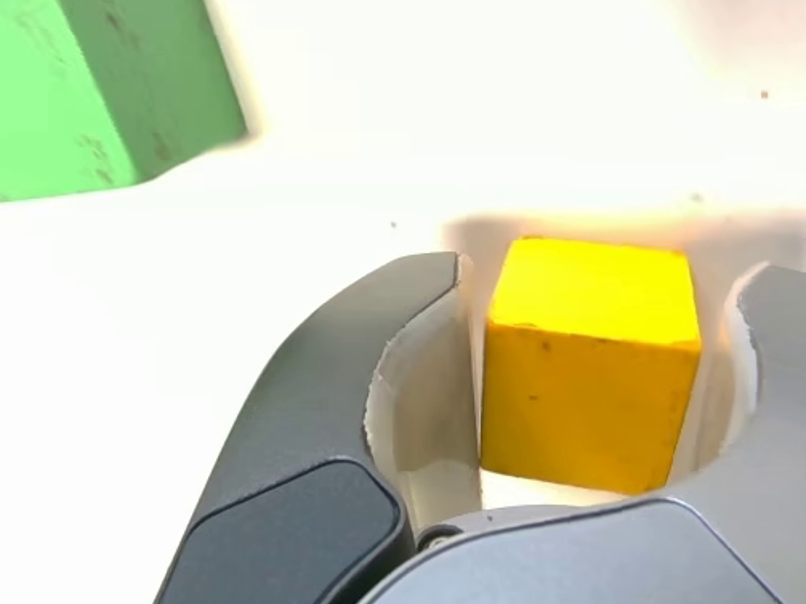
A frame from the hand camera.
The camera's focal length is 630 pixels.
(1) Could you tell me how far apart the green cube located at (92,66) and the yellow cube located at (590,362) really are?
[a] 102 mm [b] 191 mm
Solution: a
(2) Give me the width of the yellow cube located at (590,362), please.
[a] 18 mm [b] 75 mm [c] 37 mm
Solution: c
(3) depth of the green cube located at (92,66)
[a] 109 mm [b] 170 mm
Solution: a
